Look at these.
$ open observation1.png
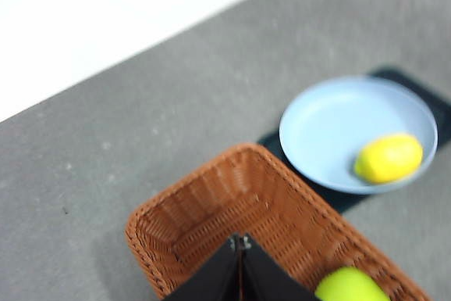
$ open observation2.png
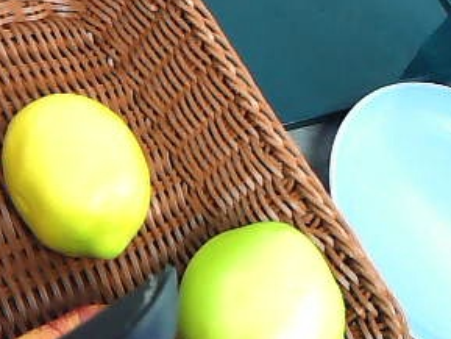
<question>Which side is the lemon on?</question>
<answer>left</answer>
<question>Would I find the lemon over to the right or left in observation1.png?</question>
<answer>right</answer>
